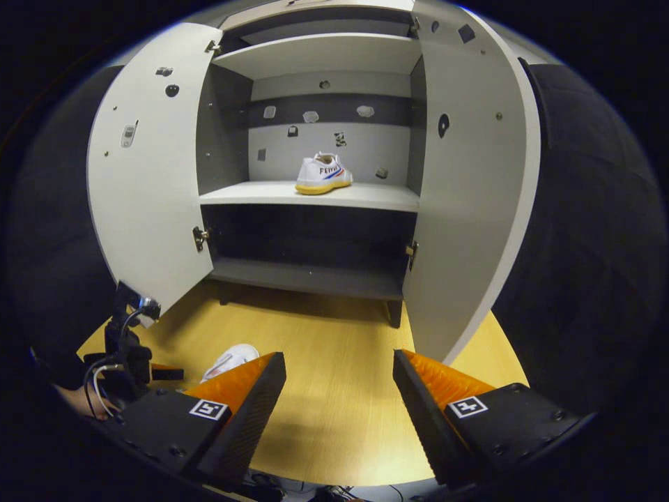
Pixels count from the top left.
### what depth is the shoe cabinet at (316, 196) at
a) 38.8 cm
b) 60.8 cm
a) 38.8 cm

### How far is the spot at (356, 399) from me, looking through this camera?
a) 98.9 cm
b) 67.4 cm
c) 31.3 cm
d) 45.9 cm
c) 31.3 cm

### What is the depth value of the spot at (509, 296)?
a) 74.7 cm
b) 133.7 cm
a) 74.7 cm

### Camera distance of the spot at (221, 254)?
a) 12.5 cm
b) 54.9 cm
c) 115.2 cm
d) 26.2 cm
b) 54.9 cm

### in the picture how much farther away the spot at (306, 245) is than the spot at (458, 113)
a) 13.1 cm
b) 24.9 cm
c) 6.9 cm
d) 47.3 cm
d) 47.3 cm

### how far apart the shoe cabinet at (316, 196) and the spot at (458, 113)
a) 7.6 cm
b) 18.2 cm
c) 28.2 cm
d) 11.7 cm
c) 28.2 cm

